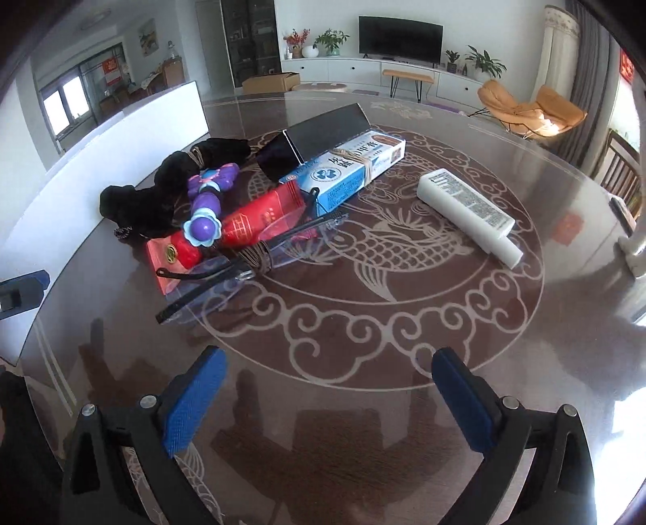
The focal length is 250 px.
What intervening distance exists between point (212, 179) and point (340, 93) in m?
0.40

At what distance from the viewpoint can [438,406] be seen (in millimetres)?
107

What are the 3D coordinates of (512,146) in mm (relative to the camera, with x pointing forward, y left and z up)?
(296, -322, 226)

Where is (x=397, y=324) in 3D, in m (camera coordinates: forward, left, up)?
(0.135, -0.040, -0.027)

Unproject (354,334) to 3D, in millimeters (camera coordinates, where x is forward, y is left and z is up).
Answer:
(133, -15, -32)

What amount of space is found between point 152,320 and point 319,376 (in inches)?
4.83

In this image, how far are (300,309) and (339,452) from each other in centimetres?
8.3

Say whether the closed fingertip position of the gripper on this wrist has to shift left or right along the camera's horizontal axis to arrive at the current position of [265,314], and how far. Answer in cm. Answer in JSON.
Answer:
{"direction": "left", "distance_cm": 3.8}

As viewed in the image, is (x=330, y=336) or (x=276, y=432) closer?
(x=276, y=432)

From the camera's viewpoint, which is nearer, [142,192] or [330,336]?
[330,336]

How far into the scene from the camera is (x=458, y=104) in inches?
72.07

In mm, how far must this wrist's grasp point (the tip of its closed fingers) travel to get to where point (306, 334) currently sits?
15

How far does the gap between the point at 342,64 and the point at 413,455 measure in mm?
3048

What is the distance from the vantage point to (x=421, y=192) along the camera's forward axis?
19.2 centimetres

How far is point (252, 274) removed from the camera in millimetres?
150

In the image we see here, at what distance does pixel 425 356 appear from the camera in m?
0.12

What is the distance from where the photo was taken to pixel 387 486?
0.09 meters

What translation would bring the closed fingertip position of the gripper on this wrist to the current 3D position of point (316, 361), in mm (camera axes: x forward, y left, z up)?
(-3, 7, -8)

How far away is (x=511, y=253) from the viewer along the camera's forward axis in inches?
5.69

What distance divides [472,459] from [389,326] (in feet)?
0.30

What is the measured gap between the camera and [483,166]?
240 millimetres

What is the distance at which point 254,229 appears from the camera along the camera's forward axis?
157mm

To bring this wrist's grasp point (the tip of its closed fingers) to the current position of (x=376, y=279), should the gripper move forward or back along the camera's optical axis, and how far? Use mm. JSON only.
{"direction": "forward", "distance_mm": 25}

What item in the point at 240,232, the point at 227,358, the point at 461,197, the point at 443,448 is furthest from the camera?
the point at 461,197

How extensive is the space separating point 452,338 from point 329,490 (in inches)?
4.18

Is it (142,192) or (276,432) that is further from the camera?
(142,192)

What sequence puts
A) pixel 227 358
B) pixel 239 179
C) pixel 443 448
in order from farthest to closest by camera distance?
1. pixel 239 179
2. pixel 227 358
3. pixel 443 448
